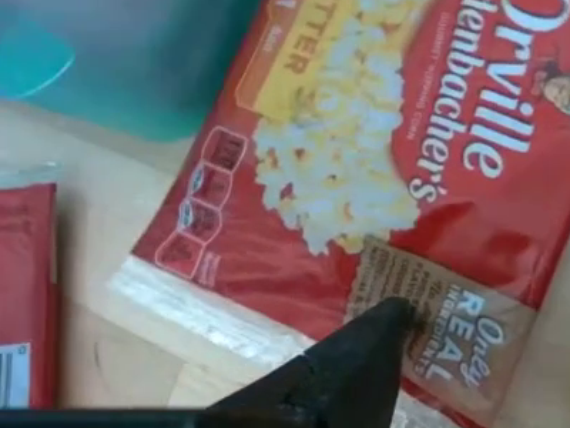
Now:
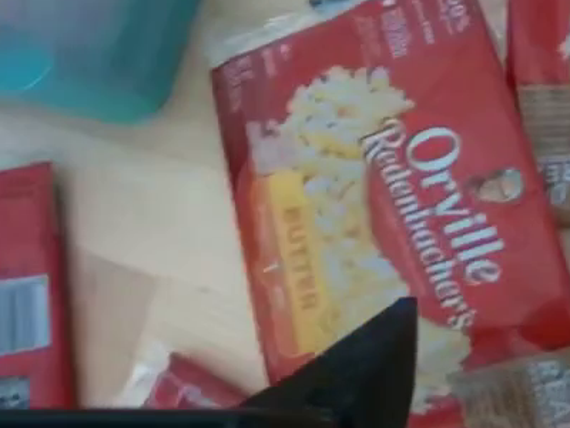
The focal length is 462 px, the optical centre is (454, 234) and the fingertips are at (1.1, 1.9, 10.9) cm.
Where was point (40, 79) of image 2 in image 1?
[52, 81]
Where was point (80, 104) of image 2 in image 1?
[98, 114]
